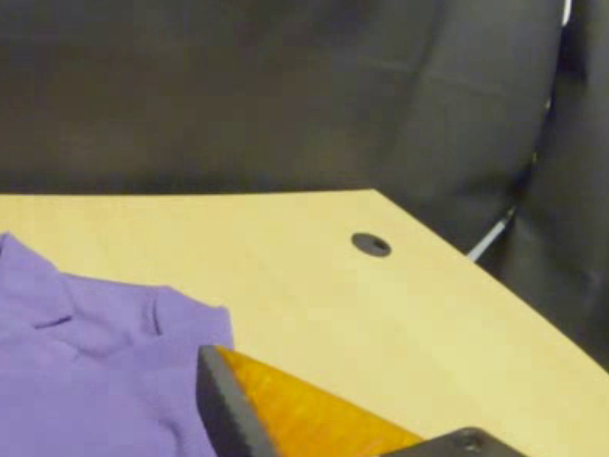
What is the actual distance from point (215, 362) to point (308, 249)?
0.461 m

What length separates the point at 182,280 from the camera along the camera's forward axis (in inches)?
18.59

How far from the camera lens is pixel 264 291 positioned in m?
0.499

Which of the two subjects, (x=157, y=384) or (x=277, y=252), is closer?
(x=157, y=384)

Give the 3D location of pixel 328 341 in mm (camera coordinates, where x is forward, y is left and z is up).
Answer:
(459, -29, -117)

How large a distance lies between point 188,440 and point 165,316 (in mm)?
151

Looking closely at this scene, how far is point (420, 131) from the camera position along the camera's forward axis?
777 mm

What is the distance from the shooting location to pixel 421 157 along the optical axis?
32.16 inches

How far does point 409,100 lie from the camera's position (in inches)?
28.51

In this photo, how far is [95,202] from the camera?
0.543 metres

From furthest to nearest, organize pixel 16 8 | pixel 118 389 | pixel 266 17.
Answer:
pixel 266 17, pixel 16 8, pixel 118 389

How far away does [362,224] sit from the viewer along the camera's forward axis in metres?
0.708

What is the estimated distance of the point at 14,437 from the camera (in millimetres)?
228

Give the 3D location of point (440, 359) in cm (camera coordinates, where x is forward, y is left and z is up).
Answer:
(48.0, -14.9, -14.9)

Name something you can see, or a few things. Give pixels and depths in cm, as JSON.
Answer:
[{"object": "pale wooden tabletop", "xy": [333, 272], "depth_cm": 56.8}, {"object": "black cloth back wall", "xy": [20, 41], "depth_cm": 39.9}]

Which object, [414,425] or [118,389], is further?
[414,425]

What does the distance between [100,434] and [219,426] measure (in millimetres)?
178

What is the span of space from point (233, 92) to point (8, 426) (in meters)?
0.469
